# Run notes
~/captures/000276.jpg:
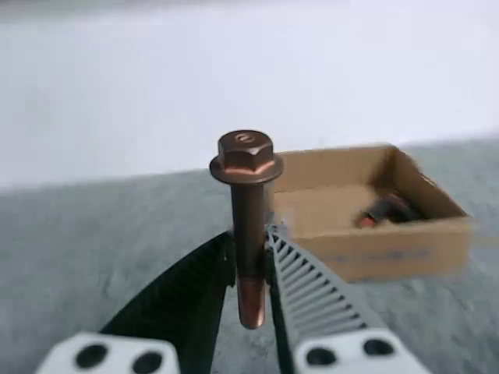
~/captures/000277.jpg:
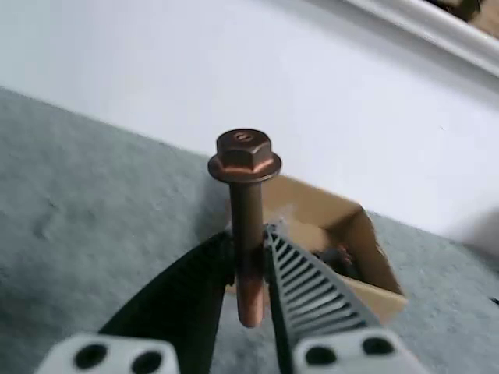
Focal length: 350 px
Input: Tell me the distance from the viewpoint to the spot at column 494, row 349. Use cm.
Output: 40.2
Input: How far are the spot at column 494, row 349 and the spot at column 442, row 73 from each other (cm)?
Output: 33.4
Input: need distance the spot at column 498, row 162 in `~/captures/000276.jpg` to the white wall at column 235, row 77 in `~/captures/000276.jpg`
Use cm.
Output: 37.7
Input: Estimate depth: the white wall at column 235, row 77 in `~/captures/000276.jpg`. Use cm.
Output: 43.1
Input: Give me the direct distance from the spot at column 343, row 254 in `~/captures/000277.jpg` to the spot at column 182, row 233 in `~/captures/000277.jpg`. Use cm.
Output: 18.1
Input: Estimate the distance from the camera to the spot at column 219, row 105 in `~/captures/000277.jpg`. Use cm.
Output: 44.1
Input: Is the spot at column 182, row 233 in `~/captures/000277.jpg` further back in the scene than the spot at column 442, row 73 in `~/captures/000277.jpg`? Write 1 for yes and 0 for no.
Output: 0
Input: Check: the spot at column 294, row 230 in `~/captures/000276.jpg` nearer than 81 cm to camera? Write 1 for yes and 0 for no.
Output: 1
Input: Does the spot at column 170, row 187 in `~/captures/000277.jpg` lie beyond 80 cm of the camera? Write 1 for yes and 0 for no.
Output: 0
